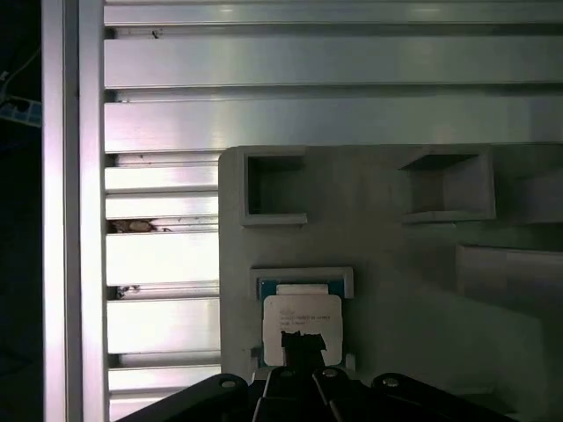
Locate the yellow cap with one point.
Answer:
I can't see the yellow cap here.
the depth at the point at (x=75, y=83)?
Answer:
8.3 inches
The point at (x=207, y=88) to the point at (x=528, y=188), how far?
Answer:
7.8 inches
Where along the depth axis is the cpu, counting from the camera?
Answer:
7.4 inches
